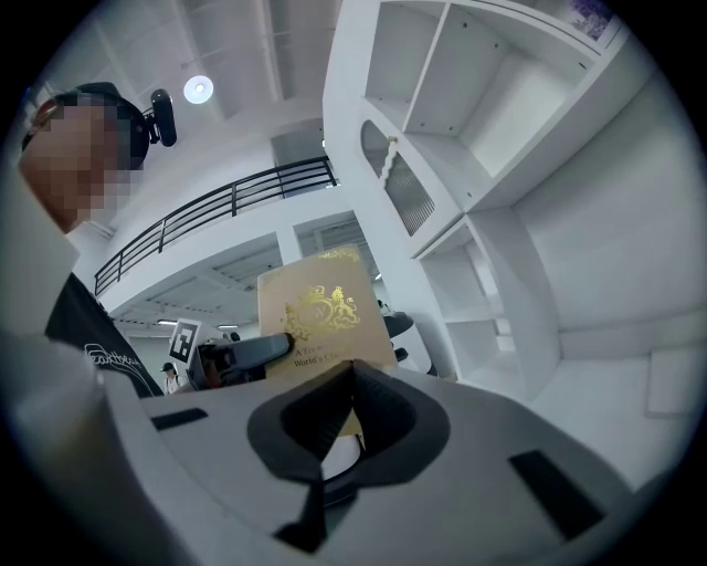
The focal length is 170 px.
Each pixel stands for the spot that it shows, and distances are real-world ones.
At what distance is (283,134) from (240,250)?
277.7 centimetres

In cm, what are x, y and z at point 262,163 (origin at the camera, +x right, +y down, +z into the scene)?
(-175.1, -227.2, 257.0)

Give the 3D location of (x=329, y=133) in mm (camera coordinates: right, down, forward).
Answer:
(-319, -1971, 1777)

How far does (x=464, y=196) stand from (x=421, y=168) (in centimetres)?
14.1

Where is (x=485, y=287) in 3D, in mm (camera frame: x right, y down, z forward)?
(541, 26, 582)

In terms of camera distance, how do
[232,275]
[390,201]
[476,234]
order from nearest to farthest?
[476,234]
[390,201]
[232,275]

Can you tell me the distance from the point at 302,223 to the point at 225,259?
125.3 centimetres

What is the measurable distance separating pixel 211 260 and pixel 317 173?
6.763 feet

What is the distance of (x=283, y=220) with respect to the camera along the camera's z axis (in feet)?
6.201

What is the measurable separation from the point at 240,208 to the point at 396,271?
240.4 cm

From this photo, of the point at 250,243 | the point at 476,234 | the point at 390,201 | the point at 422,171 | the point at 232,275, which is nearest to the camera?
the point at 476,234

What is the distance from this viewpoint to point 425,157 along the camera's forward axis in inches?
14.57

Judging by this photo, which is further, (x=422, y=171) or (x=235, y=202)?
(x=235, y=202)

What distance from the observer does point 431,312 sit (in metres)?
1.038

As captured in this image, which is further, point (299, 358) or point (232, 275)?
point (232, 275)

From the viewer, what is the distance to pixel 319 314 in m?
0.196

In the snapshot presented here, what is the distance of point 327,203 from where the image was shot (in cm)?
200.1

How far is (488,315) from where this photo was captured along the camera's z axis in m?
0.351

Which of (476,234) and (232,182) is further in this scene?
(232,182)

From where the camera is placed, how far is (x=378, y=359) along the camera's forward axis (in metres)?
0.169

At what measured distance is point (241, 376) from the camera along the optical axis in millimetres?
180

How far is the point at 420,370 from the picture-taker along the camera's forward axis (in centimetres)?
84.9

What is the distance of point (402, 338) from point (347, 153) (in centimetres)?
181.6
